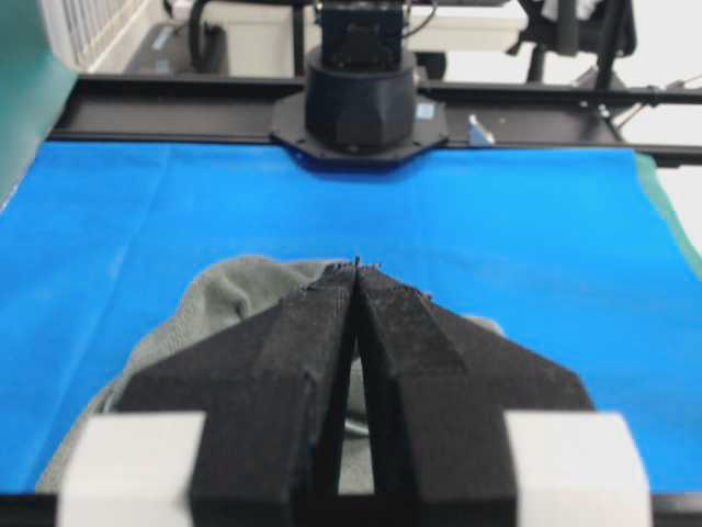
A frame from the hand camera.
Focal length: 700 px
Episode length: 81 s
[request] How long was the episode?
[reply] 81 s
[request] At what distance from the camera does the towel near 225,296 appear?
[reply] I'd say 525 mm.
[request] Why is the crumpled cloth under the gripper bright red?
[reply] It isn't red, it's grey-green.
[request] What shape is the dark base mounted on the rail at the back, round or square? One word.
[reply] Round
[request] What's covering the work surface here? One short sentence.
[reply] The work surface is covered with a bright blue sheet.
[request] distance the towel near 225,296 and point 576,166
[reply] That's roughly 480 mm.
